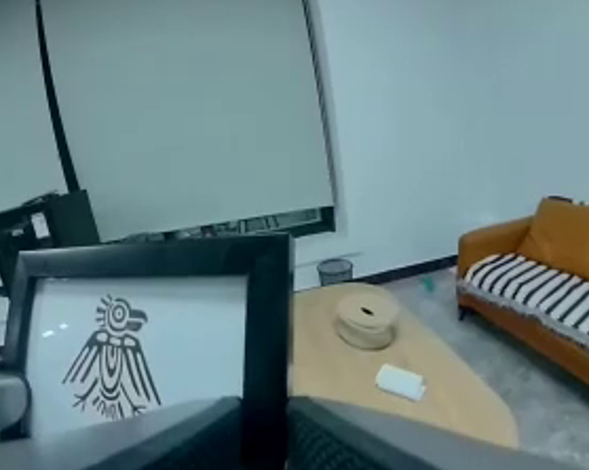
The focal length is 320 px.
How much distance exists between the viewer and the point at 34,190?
1.701 meters

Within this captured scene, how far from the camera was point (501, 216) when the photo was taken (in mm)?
1977

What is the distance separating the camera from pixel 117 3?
159.7 centimetres

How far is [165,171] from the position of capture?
6.245ft

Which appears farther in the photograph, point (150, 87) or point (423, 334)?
point (150, 87)

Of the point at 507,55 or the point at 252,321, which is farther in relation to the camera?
the point at 507,55

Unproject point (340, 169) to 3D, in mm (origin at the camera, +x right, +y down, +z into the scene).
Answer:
(293, -410, 1975)

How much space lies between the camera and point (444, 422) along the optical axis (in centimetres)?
61.6

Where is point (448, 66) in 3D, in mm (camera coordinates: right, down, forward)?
(1042, -1127, 1913)

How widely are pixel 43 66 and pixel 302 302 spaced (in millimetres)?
2159

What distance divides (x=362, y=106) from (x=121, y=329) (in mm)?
2027

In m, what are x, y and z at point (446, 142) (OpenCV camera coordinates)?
(1.024, -0.624, 2.020)

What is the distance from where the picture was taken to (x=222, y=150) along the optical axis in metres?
1.937

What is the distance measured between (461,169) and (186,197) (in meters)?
1.856

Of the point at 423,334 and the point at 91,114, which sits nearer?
the point at 423,334

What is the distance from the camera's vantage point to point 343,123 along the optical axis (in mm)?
1904

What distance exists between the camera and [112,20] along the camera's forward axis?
161.8 cm

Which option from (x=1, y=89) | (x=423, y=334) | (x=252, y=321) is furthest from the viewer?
(x=1, y=89)

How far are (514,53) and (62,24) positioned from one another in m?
2.800

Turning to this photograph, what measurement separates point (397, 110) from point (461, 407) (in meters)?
1.772

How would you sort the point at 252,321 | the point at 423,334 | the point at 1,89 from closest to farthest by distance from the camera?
1. the point at 252,321
2. the point at 423,334
3. the point at 1,89

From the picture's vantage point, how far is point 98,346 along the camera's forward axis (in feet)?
0.378

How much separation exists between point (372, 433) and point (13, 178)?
97.84 inches
